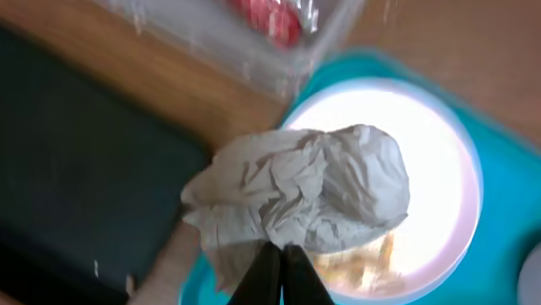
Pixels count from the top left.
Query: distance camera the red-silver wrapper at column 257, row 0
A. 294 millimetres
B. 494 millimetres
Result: A.
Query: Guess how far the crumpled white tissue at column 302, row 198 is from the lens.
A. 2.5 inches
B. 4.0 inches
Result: B.
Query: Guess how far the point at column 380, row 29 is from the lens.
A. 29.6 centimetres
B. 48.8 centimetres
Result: A.
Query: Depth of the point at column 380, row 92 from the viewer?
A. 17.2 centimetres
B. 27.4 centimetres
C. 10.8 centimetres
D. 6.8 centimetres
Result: B.
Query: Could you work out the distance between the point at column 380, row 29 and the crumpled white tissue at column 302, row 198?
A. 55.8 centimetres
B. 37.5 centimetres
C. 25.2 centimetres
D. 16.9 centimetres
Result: C.
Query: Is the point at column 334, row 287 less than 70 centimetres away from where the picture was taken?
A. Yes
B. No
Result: A.
